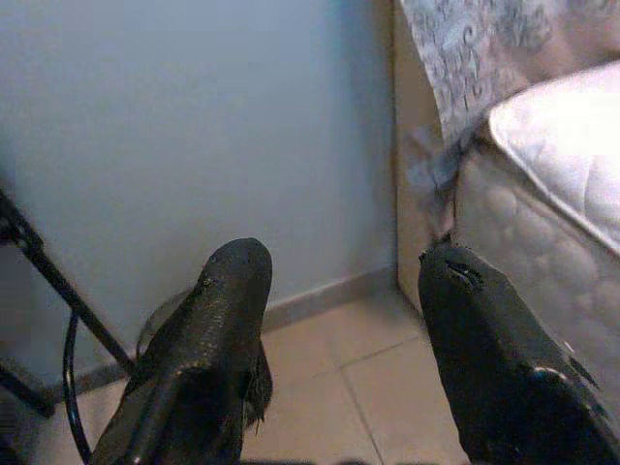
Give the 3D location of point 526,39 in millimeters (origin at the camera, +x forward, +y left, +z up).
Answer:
(609, -329, 308)

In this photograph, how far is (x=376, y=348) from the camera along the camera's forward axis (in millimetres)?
959

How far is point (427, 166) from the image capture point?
69.5cm

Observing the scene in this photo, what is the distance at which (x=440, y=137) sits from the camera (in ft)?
2.020

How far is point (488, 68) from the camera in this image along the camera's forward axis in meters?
0.582

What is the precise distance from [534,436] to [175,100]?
75.9 centimetres

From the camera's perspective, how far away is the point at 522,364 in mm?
61

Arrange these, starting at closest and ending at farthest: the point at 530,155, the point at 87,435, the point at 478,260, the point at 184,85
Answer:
the point at 478,260, the point at 530,155, the point at 184,85, the point at 87,435

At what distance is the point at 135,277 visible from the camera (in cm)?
87.6

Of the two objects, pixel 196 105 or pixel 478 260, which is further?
pixel 196 105

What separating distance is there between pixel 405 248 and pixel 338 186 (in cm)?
23.3

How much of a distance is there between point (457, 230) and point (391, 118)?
0.882 ft

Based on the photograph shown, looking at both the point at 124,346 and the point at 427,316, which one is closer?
the point at 427,316

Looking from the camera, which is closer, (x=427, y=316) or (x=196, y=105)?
(x=427, y=316)

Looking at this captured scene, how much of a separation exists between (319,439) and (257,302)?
33.77 inches

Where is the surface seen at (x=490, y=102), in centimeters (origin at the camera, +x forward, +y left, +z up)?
(60.1, -26.9, 20.6)

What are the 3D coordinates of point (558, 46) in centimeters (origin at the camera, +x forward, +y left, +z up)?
(63.1, -39.2, 30.6)

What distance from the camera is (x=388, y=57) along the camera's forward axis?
29.15 inches

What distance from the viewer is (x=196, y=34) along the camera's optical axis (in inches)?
25.90

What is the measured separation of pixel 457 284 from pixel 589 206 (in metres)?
0.506

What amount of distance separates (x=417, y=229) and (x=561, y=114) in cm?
36.6

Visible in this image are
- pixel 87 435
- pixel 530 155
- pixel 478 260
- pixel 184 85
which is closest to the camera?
pixel 478 260

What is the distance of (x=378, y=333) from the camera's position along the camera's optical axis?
3.237 ft
